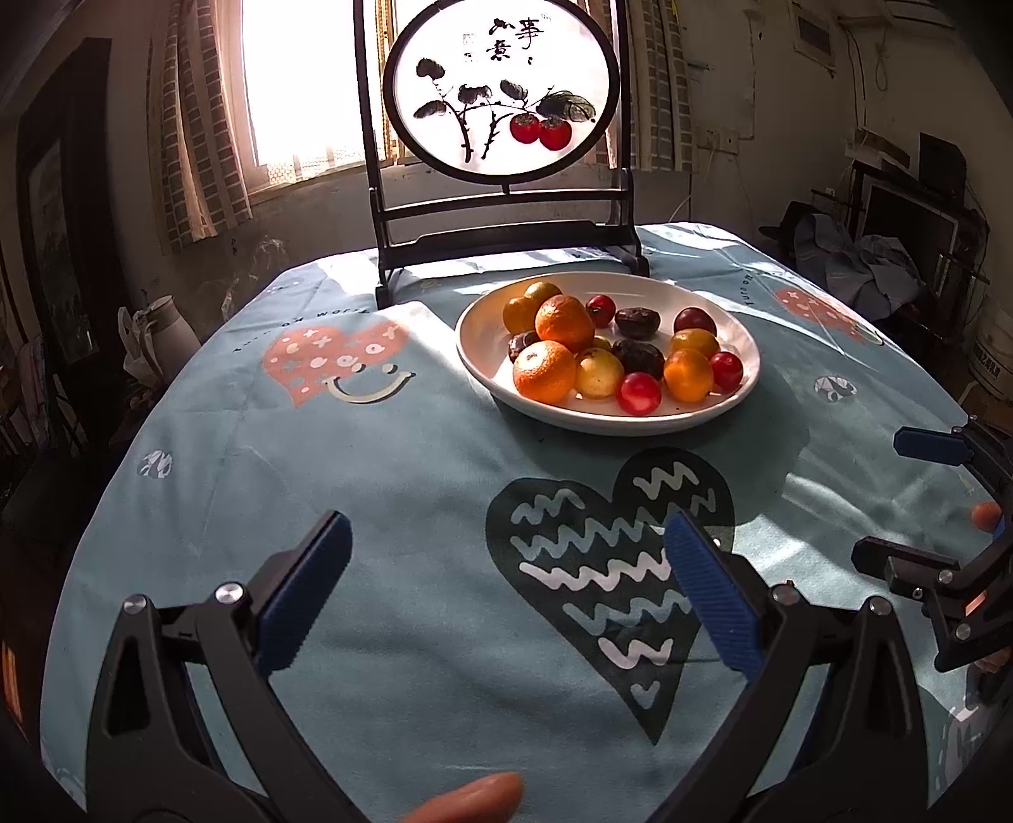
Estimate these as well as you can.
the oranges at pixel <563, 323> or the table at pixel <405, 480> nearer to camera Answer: The table
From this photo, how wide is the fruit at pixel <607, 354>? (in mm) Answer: 32 mm
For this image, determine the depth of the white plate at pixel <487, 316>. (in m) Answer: 0.357 m
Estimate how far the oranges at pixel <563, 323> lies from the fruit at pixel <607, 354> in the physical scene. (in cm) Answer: 3.9 cm
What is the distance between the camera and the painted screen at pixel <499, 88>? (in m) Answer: 0.377 m
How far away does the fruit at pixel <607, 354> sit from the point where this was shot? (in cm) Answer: 26.1 cm
